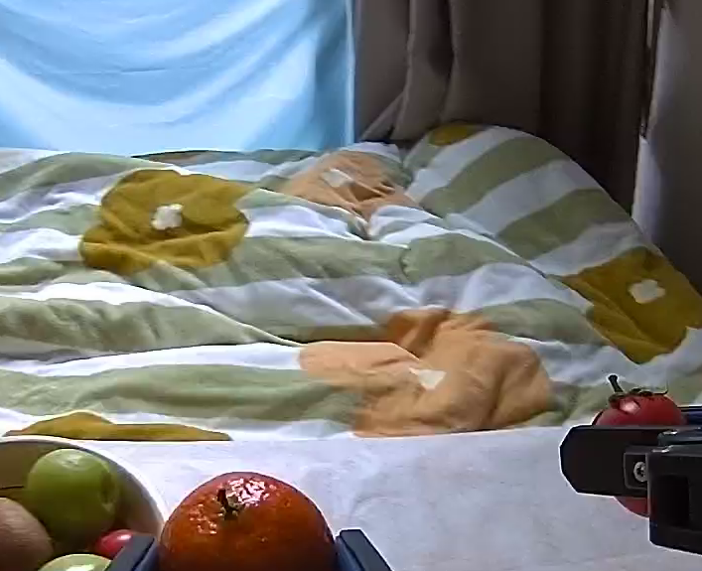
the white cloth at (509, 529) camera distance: 41.4 cm
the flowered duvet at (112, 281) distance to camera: 96.3 cm
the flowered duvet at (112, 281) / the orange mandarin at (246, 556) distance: 89.1 cm
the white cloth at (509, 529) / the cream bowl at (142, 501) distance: 21.3 cm
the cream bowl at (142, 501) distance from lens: 37.7 cm
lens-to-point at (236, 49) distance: 152.0 cm
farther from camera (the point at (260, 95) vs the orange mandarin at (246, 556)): the point at (260, 95)
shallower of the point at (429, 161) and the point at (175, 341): the point at (175, 341)
